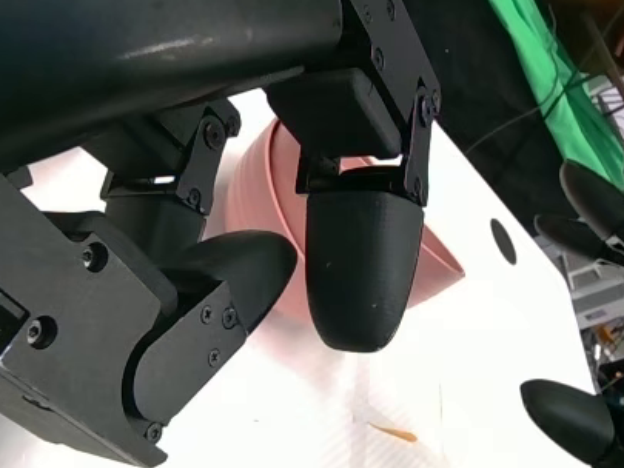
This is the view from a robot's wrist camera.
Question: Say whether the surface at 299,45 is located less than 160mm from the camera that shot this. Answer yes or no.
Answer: Yes

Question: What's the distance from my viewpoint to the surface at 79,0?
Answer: 61mm

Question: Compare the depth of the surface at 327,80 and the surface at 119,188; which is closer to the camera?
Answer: The surface at 327,80

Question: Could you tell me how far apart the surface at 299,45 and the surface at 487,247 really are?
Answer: 579mm

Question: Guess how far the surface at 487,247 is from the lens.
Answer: 636mm

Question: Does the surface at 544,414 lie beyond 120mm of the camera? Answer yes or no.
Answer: Yes

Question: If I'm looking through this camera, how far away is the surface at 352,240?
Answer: 136mm

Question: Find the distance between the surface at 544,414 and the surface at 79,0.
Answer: 225mm

